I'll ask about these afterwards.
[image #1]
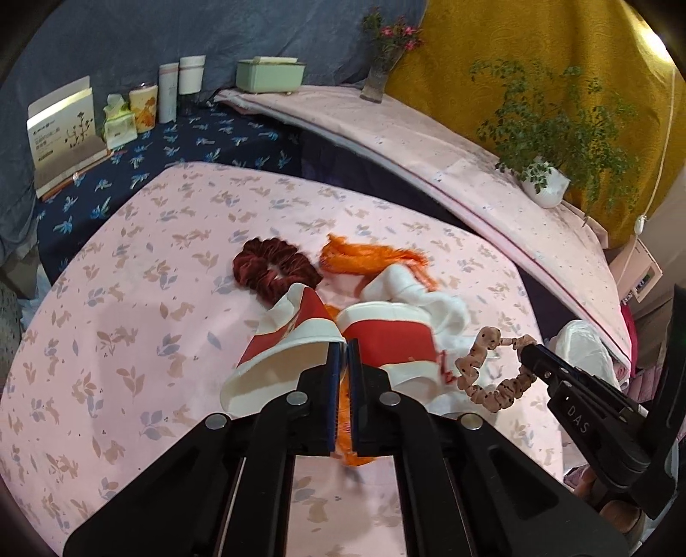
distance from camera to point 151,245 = 10 inches
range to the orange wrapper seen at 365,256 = 9 inches
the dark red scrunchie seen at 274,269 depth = 10 inches
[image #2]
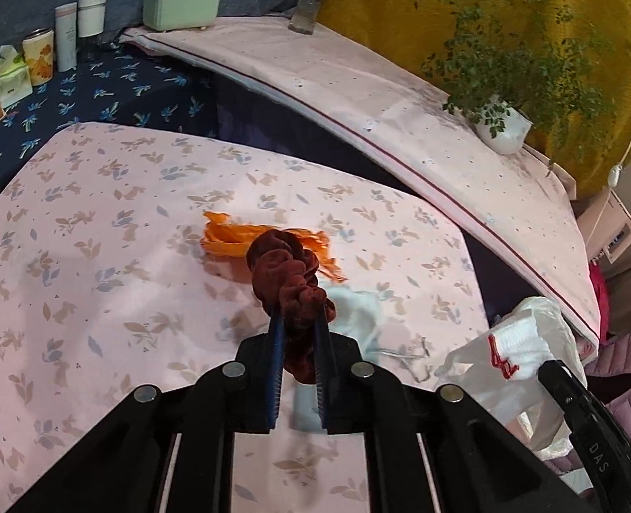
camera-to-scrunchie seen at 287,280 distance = 5 inches
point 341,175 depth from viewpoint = 16 inches
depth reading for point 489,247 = 17 inches
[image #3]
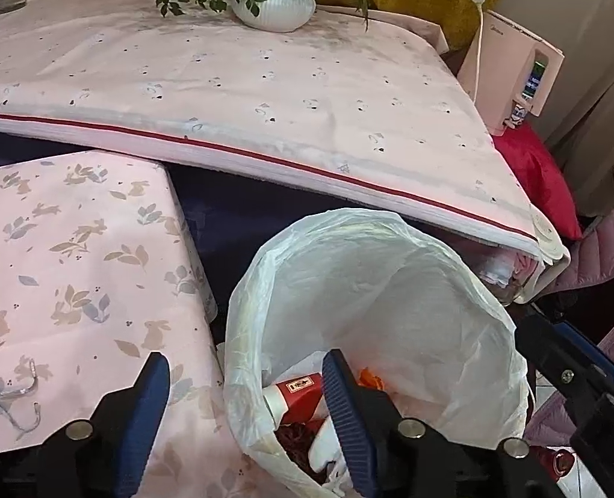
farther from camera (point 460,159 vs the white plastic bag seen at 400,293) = point 460,159
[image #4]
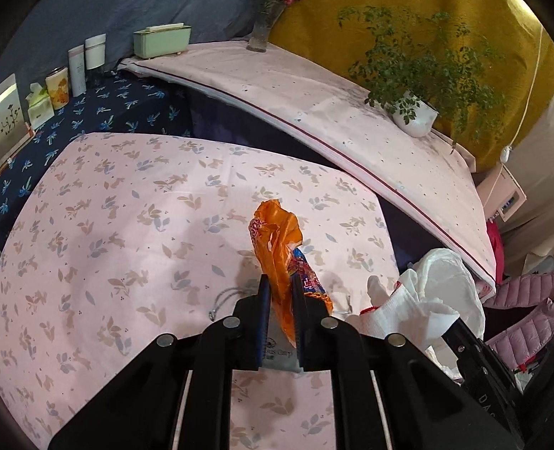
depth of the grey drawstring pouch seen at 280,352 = 8 inches
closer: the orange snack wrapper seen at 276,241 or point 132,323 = the orange snack wrapper seen at 276,241
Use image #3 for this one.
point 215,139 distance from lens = 13 inches
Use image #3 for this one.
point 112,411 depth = 3 inches
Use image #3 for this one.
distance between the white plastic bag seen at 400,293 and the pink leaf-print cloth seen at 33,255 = 14 inches
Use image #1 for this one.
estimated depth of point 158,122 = 21 inches
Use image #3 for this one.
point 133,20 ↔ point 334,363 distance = 28 inches
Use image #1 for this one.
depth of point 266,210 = 13 inches
